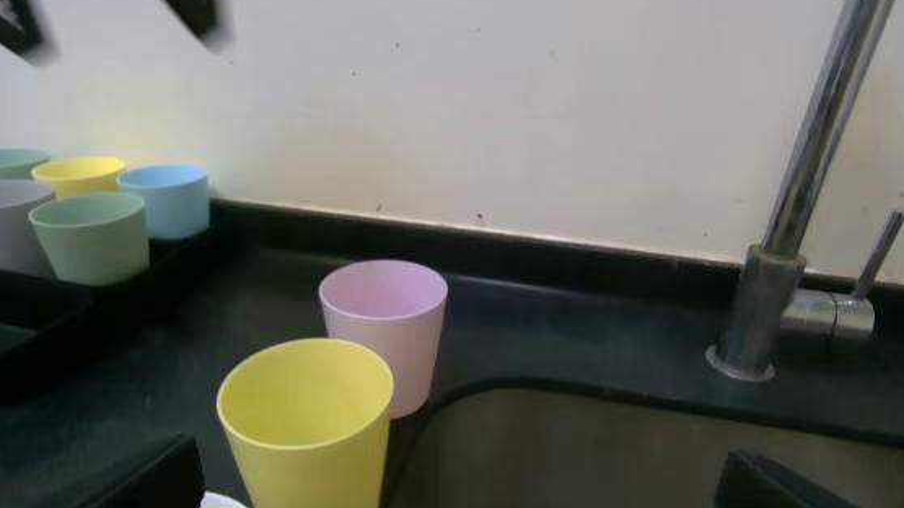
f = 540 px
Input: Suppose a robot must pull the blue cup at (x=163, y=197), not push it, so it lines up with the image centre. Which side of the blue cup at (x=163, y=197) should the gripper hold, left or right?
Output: right
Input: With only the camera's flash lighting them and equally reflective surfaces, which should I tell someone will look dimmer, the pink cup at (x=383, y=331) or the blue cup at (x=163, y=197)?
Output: the blue cup
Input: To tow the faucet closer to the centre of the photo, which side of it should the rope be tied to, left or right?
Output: left
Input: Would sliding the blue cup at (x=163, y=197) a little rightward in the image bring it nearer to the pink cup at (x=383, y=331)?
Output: yes
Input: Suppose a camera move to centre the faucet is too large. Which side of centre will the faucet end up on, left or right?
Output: left
